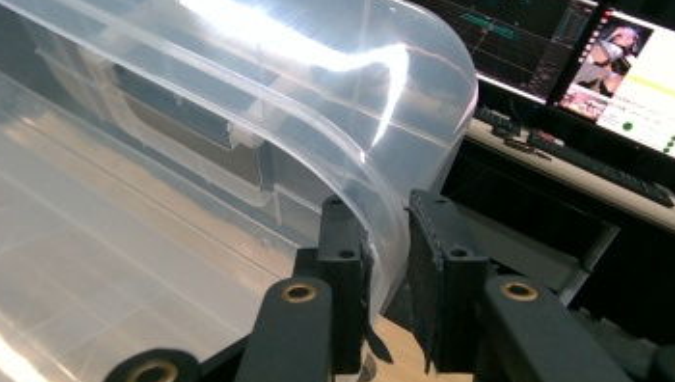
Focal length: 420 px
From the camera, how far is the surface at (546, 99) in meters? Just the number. 1.43
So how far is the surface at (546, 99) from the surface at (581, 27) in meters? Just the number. 0.24
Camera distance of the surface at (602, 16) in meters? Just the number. 1.30
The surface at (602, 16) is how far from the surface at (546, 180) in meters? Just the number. 0.70
